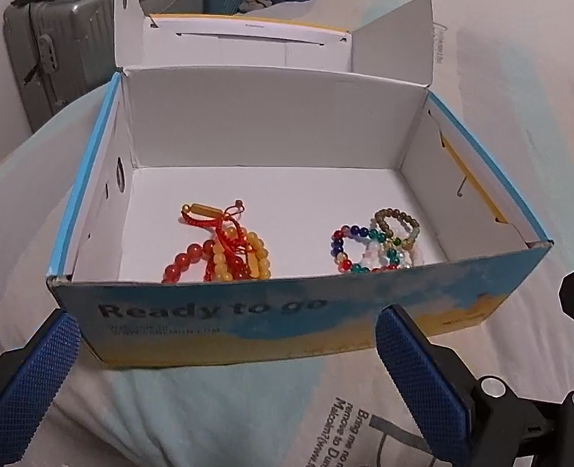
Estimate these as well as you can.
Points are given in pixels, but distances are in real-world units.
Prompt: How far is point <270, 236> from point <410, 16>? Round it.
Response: 13 inches

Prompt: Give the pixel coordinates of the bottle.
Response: There isn't a bottle in this view.

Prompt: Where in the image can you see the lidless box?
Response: <289, 322>

